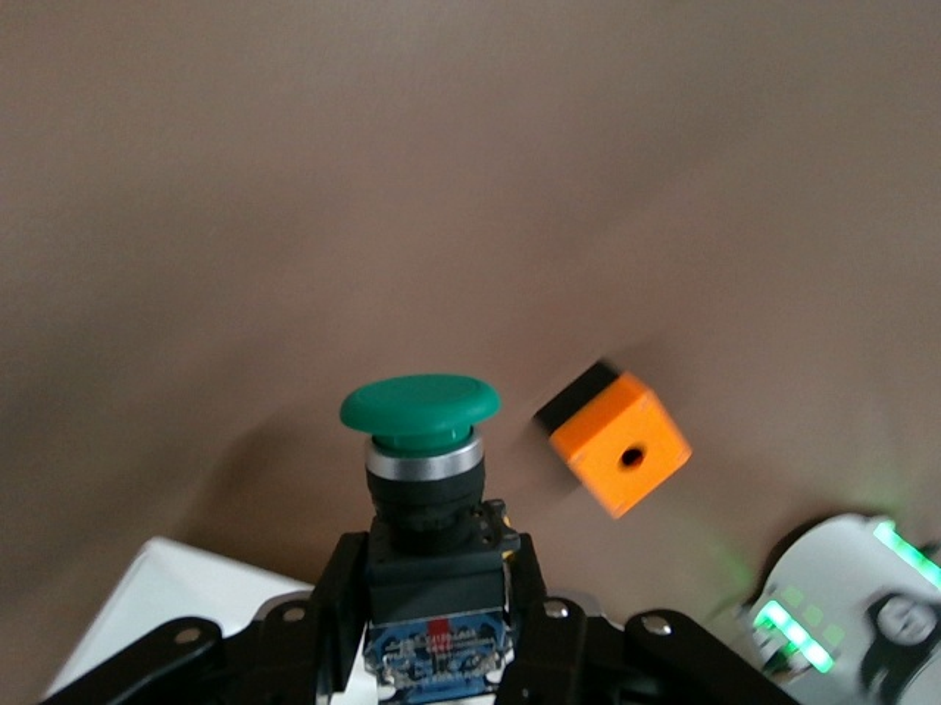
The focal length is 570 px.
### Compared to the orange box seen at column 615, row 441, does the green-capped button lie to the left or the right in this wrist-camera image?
left

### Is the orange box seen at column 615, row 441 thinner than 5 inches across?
yes

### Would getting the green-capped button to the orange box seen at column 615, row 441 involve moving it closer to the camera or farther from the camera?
farther

